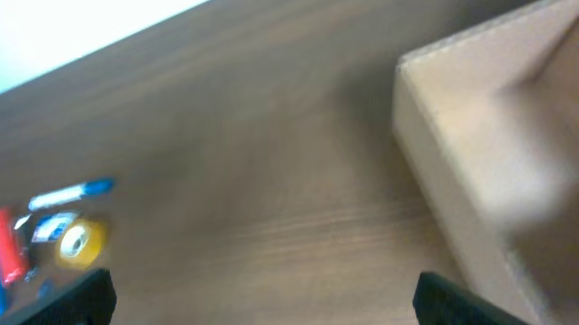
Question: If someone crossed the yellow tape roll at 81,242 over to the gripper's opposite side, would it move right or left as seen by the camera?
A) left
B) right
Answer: B) right

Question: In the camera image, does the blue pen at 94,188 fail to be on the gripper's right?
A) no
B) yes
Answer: B) yes

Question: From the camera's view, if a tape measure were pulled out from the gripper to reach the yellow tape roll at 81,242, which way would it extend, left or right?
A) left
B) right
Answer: A) left

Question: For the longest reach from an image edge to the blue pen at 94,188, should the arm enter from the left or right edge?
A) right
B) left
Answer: A) right

